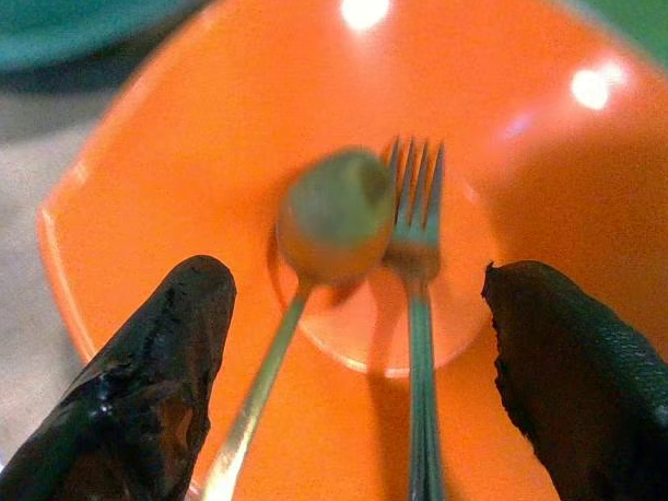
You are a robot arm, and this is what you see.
So which is further, the metal fork at (415,222) or the metal spoon at (328,222)? Answer in a sentence. Looking at the metal fork at (415,222) and the metal spoon at (328,222), the one further back is the metal fork.
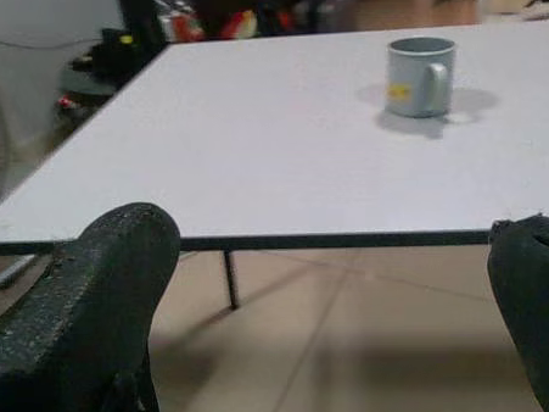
So which is further, the mug at (423,76) or the point at (135,321)? Answer in a sentence. Looking at the mug at (423,76) and the point at (135,321), the one further back is the mug at (423,76).
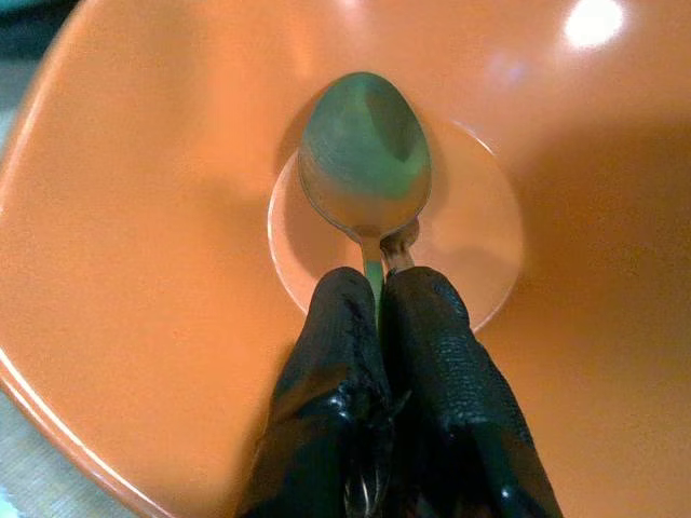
So which is further, the point at (373,258) or the point at (23,381)? Answer in a sentence. Looking at the point at (373,258) and the point at (23,381), the one further back is the point at (373,258).
